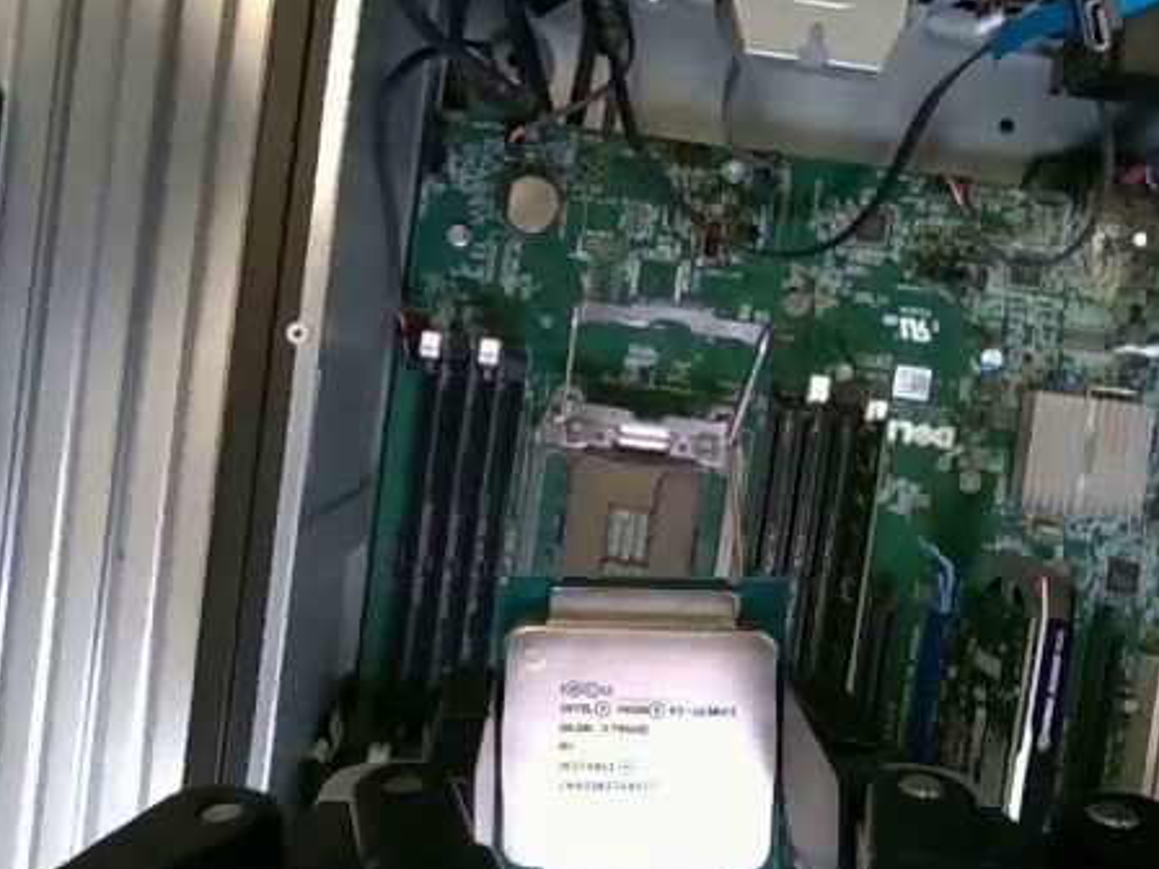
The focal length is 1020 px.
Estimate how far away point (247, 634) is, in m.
0.22
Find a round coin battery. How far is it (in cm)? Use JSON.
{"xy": [534, 203], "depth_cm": 36.3}
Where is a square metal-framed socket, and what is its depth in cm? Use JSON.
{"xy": [637, 484], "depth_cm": 36.6}
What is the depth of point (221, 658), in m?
0.22
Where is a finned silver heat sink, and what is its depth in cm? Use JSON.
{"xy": [1090, 459], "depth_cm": 35.8}
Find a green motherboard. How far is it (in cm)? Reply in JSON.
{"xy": [955, 353], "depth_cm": 36.8}
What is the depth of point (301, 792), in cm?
32.2
